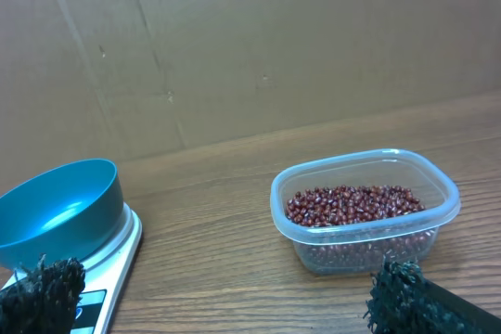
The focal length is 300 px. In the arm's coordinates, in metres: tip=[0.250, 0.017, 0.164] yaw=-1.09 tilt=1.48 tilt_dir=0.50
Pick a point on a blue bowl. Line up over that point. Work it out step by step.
Blue bowl: at (61, 209)
Going straight down, the gripper lands: below the picture
Offset right in the picture: about -0.278 m
Offset up in the picture: about 0.273 m
Picture right, in the arm's axes = (cos(yaw), sin(yaw)) = (cos(-1.09), sin(-1.09)) = (0.462, -0.887)
Picture up, in the arm's axes = (-sin(yaw), cos(yaw)) = (0.887, 0.462)
Move = offset right * picture right + offset up * picture up = -0.278 * (0.462, -0.887) + 0.273 * (0.887, 0.462) = (0.114, 0.373) m
Target = tip + move = (0.250, 0.017) + (0.114, 0.373) = (0.364, 0.390) m
Distance to move = sqrt(0.114^2 + 0.373^2) = 0.390 m
Lined up to begin with (within 0.02 m)? 0.390 >= 0.02, so no
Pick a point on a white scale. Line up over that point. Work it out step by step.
White scale: at (107, 264)
Going straight down, the gripper lands: below the picture
Offset right in the picture: about -0.183 m
Offset up in the picture: about 0.177 m
Picture right, in the arm's axes = (cos(yaw), sin(yaw)) = (cos(-1.09), sin(-1.09)) = (0.462, -0.887)
Picture up, in the arm's axes = (-sin(yaw), cos(yaw)) = (0.887, 0.462)
Move = offset right * picture right + offset up * picture up = -0.183 * (0.462, -0.887) + 0.177 * (0.887, 0.462) = (0.072, 0.244) m
Target = tip + move = (0.250, 0.017) + (0.072, 0.244) = (0.322, 0.261) m
Distance to move = sqrt(0.072^2 + 0.244^2) = 0.254 m
Lined up to begin with (within 0.02 m)? 0.254 >= 0.02, so no
